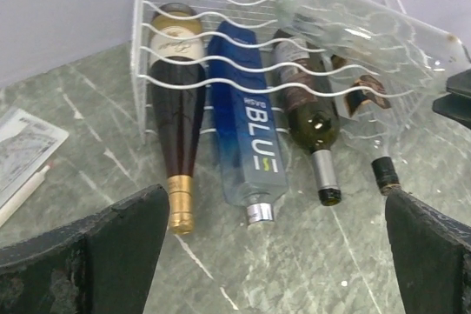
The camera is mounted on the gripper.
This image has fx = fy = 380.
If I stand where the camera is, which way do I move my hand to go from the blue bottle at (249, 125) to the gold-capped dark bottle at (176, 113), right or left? left
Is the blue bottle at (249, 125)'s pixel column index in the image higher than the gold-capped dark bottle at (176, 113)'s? yes
